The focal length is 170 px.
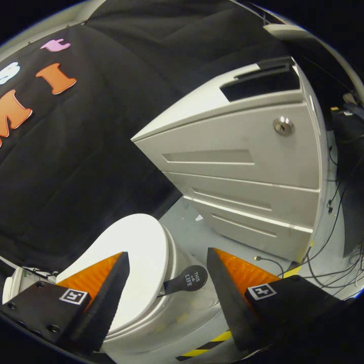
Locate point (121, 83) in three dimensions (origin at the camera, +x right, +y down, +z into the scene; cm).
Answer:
(-39.8, -79.9, 90.9)

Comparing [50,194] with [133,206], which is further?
[133,206]

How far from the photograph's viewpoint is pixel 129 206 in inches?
48.36

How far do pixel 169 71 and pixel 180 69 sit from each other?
9.5 centimetres

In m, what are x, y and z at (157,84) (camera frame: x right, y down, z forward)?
(-0.161, -0.857, 1.046)

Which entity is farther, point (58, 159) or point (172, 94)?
point (172, 94)

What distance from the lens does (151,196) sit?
1318 mm

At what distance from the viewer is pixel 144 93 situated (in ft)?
3.355

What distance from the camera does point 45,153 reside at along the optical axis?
29.52 inches

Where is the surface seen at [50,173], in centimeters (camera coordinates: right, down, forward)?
(-82.0, -7.5, 80.1)

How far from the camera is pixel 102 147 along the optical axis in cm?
97.7

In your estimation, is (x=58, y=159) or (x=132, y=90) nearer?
(x=58, y=159)

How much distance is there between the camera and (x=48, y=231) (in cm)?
87.5

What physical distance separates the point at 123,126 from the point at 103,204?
0.649m

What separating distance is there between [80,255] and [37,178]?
0.813 meters

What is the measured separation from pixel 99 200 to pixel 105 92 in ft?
2.878

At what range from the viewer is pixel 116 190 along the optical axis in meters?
1.125

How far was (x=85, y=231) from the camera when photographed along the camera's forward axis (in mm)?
1057

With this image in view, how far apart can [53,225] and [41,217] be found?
0.113 meters

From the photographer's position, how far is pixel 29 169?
2.303 feet
